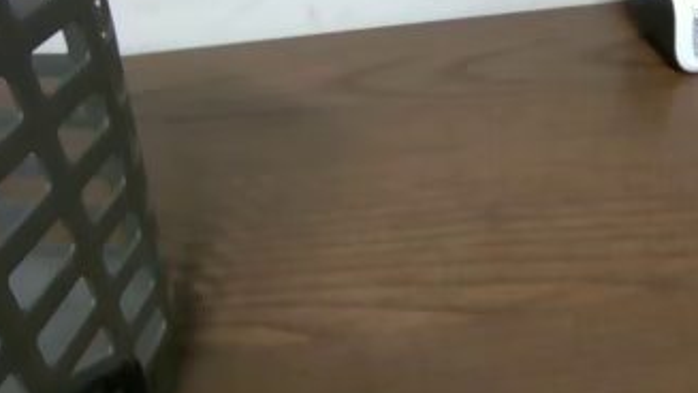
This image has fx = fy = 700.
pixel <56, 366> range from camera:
21.9 cm.
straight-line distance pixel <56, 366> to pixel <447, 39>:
42.7 cm.
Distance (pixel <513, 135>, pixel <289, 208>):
14.9 cm.
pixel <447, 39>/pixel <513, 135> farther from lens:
Pixel <447, 39>.
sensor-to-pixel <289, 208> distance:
41.7 cm.
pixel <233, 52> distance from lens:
60.9 cm.
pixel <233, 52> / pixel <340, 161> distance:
21.0 cm.
